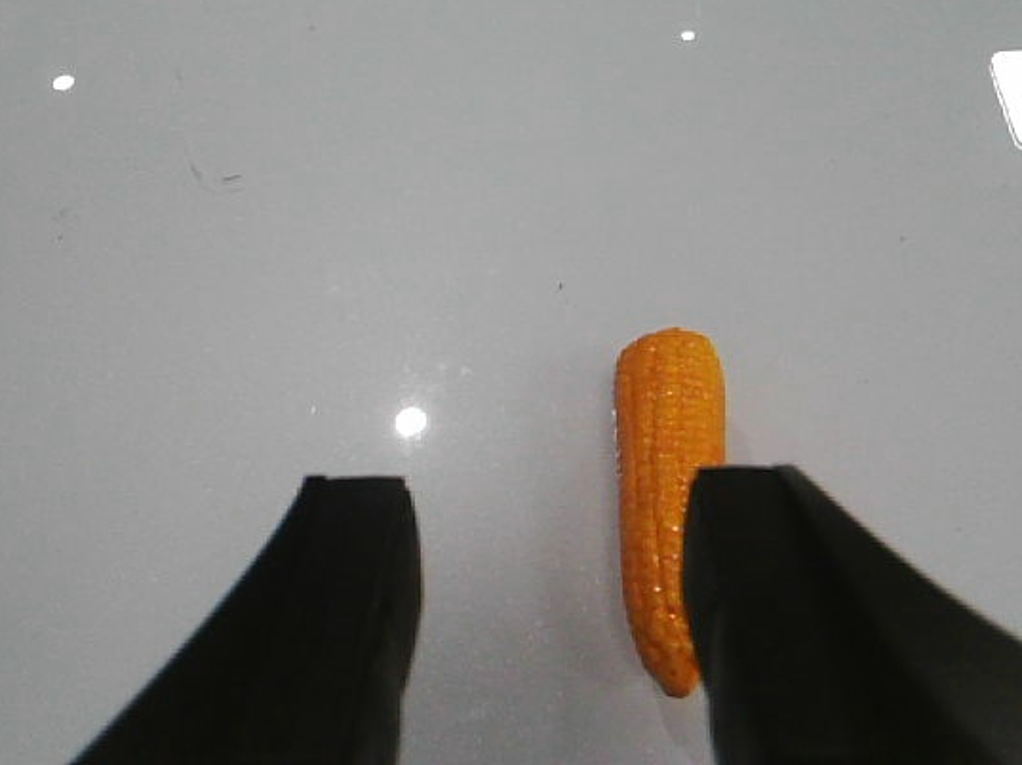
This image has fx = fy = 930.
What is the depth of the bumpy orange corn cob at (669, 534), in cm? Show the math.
True span ≈ 13.2 cm
Edges: (669, 330), (669, 693)
Span in the image = 693 - 330 = 363 px
Depth = focal length × true span / span in the image = 930 × 13.2 / 363 = 33.8 cm
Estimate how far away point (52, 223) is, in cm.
50.7
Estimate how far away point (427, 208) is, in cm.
48.6
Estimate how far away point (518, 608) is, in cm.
35.5
